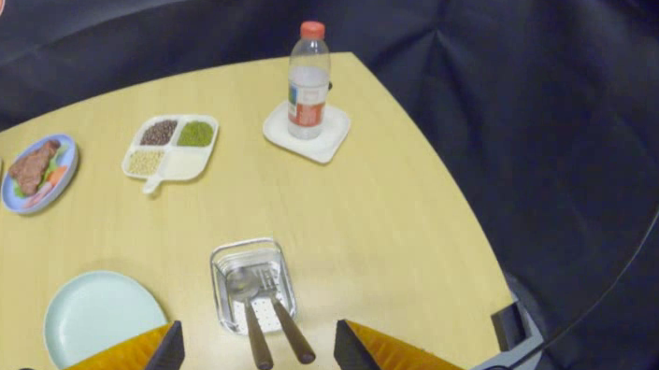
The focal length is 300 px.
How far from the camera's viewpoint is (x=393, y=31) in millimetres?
816

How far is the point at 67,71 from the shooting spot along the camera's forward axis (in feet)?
1.716

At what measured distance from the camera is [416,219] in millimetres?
424

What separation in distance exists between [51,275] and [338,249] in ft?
1.469

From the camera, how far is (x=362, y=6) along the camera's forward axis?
2.373 feet

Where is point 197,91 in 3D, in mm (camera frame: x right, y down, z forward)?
(-278, -243, 587)

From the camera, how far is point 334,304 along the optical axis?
338 millimetres

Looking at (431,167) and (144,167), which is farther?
(431,167)

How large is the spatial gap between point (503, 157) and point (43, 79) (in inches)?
52.30

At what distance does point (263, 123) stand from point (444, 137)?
2.267ft

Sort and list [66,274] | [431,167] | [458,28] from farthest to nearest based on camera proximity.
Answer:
[458,28] → [431,167] → [66,274]

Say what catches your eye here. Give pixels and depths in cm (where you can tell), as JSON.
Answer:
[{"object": "bare plate", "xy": [99, 315], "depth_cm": 27.4}, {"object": "wire holder", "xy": [252, 283]}]

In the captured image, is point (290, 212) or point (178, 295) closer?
point (178, 295)

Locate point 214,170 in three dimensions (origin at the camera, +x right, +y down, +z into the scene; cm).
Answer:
(-18.1, -2.8, 45.4)

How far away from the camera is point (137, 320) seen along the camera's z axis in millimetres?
284

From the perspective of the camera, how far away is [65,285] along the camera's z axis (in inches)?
10.49

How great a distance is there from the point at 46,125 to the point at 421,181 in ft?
2.848

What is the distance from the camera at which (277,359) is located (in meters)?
0.288
